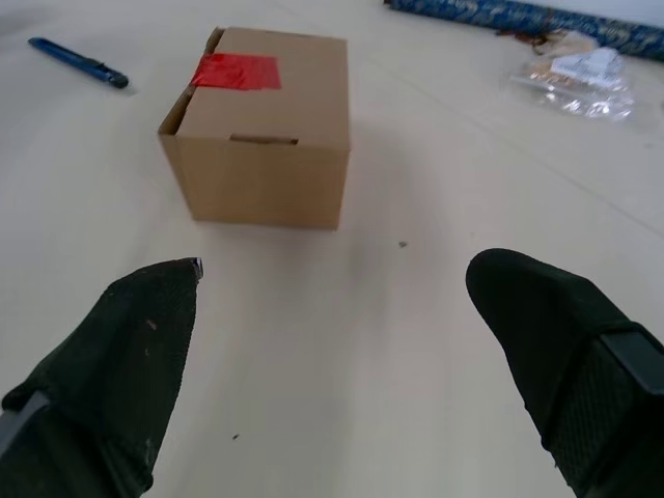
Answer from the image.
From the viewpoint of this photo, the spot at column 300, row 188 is 22.5 centimeters away.
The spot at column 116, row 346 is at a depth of 6.0 centimeters.
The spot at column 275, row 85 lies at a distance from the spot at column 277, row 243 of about 9.2 centimeters.
